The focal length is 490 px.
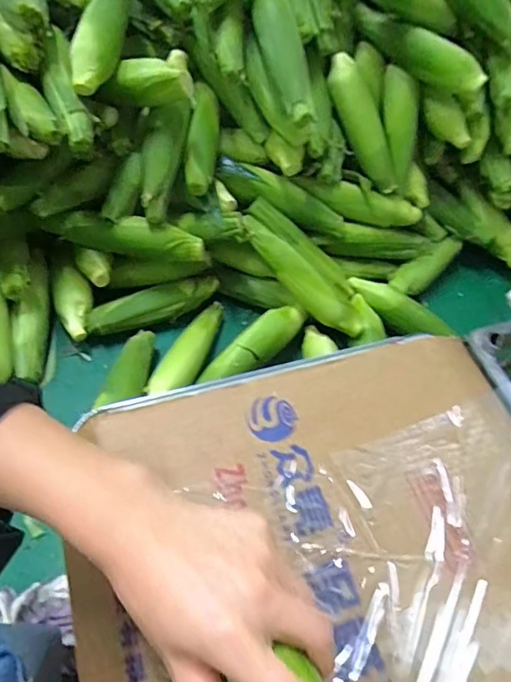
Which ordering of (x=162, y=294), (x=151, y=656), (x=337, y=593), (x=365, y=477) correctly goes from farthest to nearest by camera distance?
(x=162, y=294)
(x=365, y=477)
(x=337, y=593)
(x=151, y=656)

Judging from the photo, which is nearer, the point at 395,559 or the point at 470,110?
the point at 395,559

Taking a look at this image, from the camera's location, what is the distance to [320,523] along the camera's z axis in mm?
368

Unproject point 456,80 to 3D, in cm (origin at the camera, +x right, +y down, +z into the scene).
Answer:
(31.1, -40.3, 76.4)

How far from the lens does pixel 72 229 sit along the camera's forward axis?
739 millimetres

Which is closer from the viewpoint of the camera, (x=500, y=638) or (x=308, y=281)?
(x=500, y=638)

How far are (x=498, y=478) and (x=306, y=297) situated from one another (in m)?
0.40

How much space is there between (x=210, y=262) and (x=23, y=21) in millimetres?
387

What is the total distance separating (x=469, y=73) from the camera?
0.75m

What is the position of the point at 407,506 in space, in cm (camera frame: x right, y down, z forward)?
(11.7, 12.8, 38.1)

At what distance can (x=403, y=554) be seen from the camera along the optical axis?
0.36 metres

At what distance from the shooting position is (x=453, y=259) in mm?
895

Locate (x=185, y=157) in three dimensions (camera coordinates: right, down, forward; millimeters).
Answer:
(-101, -264, 711)

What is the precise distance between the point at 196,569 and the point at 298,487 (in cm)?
14.9

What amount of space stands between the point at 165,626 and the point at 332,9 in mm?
837

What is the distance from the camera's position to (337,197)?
805 millimetres

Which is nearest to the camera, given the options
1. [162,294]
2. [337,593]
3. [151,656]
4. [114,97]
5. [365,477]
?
[151,656]

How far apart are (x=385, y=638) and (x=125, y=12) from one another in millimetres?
818

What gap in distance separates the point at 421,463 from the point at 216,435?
0.17 metres

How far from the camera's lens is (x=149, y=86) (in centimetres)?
65.1

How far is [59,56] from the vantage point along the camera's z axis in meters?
0.62

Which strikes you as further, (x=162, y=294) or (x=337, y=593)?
(x=162, y=294)

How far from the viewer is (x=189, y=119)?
0.69m
